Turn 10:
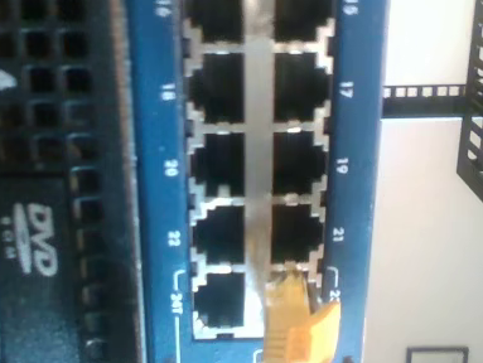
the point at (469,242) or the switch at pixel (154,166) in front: the switch at pixel (154,166)
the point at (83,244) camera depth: 13.2 cm
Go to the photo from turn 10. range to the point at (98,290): 13.6 cm
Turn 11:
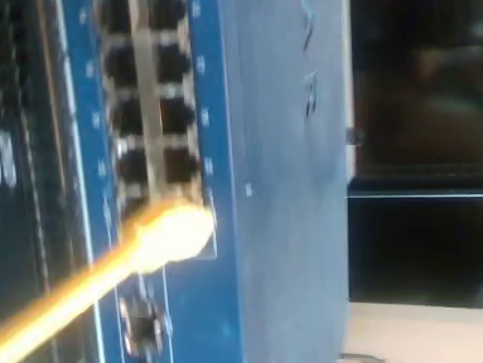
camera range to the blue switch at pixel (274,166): 24.9 cm
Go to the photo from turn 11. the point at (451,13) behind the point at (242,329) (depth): 260.1 cm
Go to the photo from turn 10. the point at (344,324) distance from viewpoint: 15.3 cm
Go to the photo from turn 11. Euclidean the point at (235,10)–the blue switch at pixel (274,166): 6.0 cm
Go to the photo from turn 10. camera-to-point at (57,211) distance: 13.0 cm
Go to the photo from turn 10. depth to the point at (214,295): 15.0 cm
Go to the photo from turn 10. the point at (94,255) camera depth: 13.3 cm
